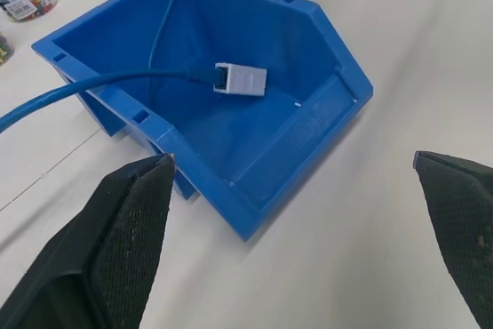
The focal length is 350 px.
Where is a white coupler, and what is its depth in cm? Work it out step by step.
Location: (241, 78)
Edge pixels: (238, 94), (241, 65)
Span in pixels = sqrt((241 - 238)^2 + (94 - 65)^2) = 29 px
Actual span ≈ 2.0 cm
Distance from the camera = focal length * actual span / span in pixels = 350 * 2.0 / 29 = 24.1 cm
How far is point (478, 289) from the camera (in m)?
0.073
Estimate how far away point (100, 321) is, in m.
0.060
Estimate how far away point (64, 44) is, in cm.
22.6
